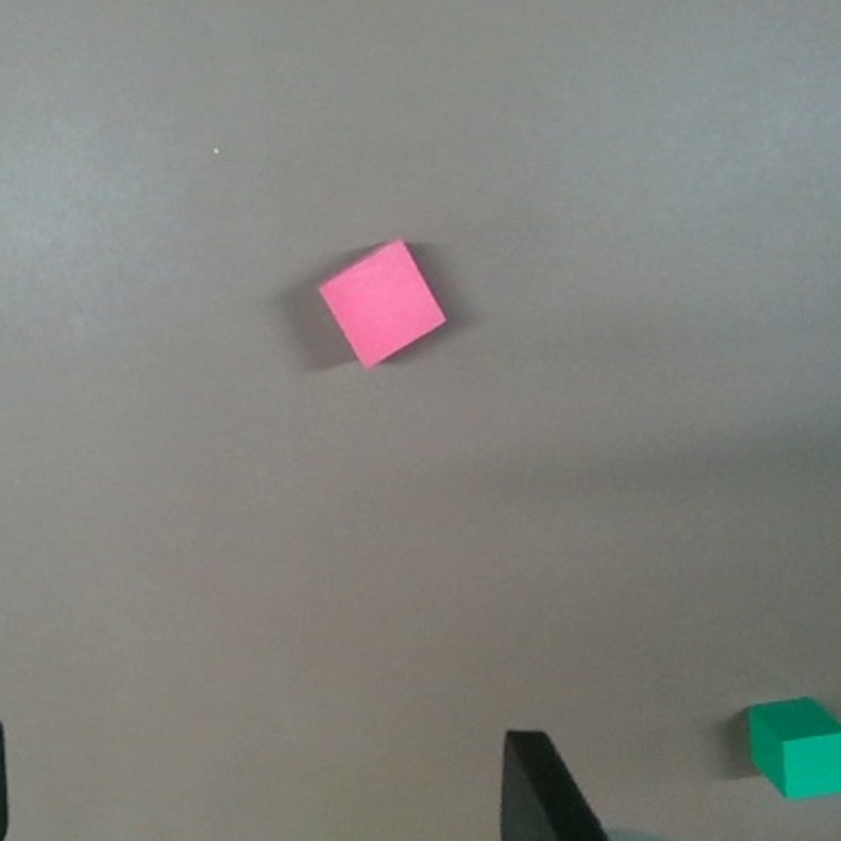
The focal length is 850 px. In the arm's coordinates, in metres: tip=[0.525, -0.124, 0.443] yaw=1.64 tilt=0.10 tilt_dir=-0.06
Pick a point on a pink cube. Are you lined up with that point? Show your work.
Pink cube: pixel (381, 300)
Spot straight below the gripper: (301, 428)
Gap right in the picture ≈ 0.053 m
Gap up in the picture ≈ 0.090 m
Picture right, in the arm's axes = (cos(yaw), sin(yaw)) = (cos(1.64), sin(1.64)) = (-0.069, 0.998)
Picture up, in the arm's axes = (-sin(yaw), cos(yaw)) = (-0.998, -0.069)
Move = gap right × picture right + gap up × picture up = 0.053 × (-0.069, 0.998) + 0.090 × (-0.998, -0.069) = (-0.093, 0.047) m
Target = tip + move = (0.525, -0.124) + (-0.093, 0.047) = (0.432, -0.077) m
Length of the move = √((-0.093)² + 0.047²) = 0.104 m
Lined up (within 0.02 m)? 0.104 ≥ 0.02, so no
